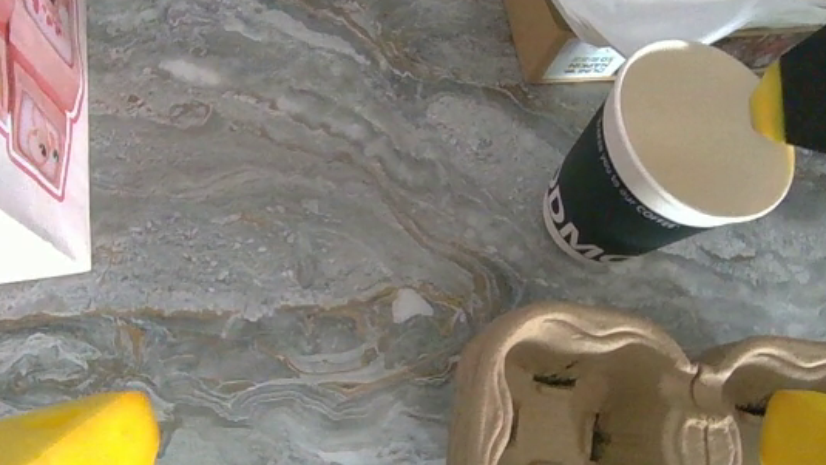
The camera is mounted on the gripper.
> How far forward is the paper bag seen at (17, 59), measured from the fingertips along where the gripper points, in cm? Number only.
16.8
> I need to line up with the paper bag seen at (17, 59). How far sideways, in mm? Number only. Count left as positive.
175
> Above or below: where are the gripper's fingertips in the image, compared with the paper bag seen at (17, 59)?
below
